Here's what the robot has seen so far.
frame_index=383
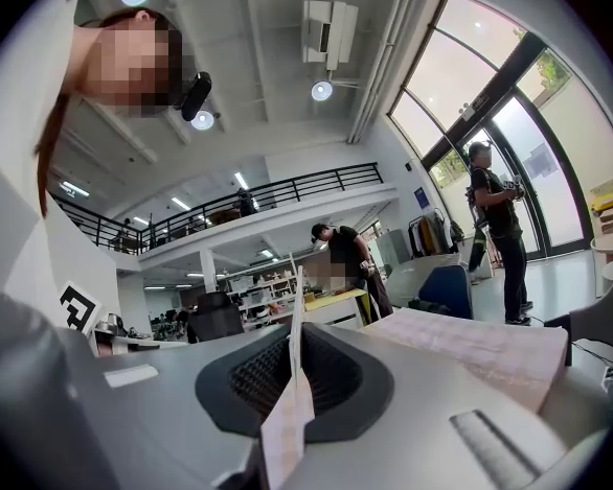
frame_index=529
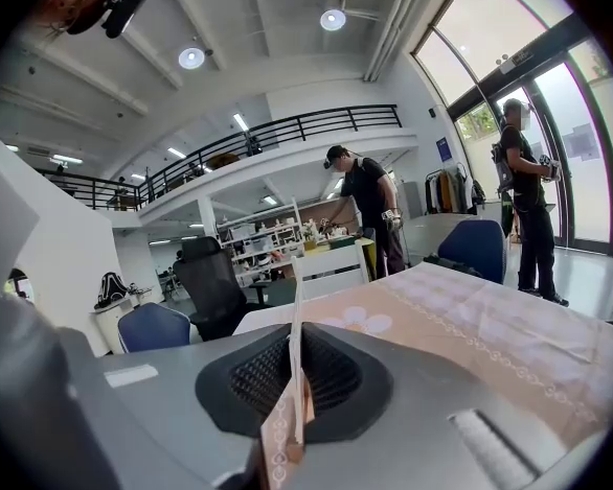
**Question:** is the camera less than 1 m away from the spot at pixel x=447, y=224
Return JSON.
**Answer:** {"estimate": false}

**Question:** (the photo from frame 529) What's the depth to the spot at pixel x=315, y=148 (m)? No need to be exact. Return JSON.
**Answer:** {"estimate_m": 3.1}

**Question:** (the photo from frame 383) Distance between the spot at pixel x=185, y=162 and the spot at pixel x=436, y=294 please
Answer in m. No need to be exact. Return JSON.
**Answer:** {"estimate_m": 6.6}

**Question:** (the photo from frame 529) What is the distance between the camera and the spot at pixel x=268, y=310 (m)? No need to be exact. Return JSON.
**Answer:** {"estimate_m": 0.5}

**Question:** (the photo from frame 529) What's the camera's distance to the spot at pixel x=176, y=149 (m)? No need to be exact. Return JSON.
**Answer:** {"estimate_m": 4.4}

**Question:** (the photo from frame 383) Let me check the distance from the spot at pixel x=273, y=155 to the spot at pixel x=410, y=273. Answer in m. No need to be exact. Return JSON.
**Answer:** {"estimate_m": 5.0}

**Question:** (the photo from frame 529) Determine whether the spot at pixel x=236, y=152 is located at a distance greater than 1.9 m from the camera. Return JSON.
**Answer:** {"estimate": true}

